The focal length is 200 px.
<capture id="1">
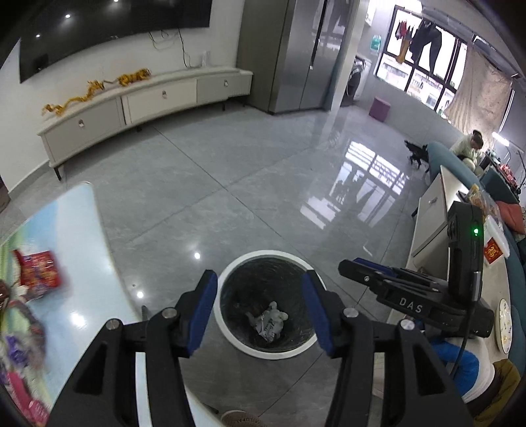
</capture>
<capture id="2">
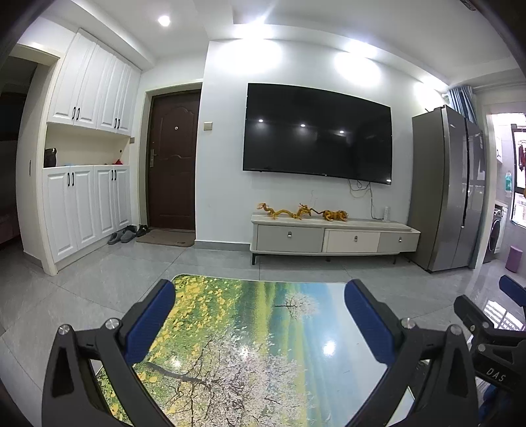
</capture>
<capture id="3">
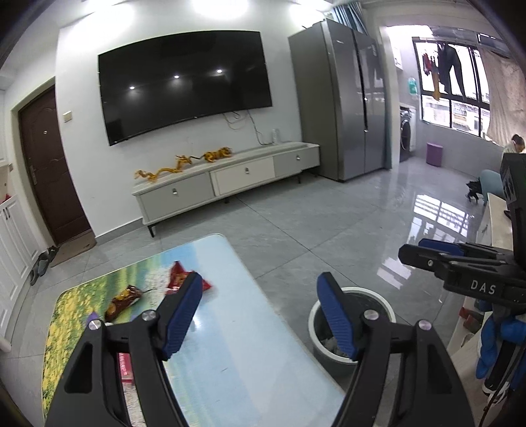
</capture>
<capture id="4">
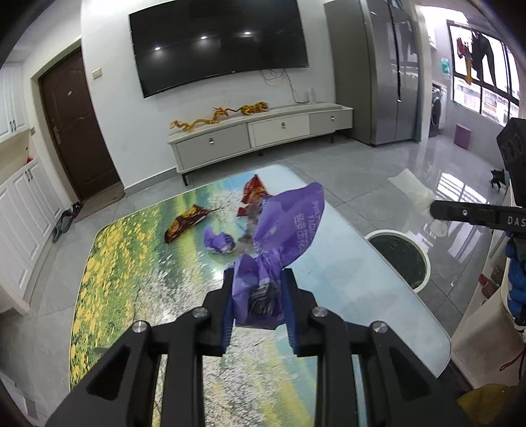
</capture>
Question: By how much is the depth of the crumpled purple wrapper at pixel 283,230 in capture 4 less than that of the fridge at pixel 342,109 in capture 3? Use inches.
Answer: 57 in

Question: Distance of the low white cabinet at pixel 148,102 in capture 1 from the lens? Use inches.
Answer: approximately 43 in

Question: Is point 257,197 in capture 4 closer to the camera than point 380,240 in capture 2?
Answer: yes

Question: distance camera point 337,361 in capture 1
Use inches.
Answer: approximately 21 in

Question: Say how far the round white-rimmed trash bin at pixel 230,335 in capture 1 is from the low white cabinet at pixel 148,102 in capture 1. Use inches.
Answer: approximately 59 in

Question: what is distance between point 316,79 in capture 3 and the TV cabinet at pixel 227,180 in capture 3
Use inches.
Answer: approximately 54 in

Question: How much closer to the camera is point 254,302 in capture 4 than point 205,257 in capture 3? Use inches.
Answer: 14 in

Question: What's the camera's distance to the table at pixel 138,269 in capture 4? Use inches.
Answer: approximately 13 in

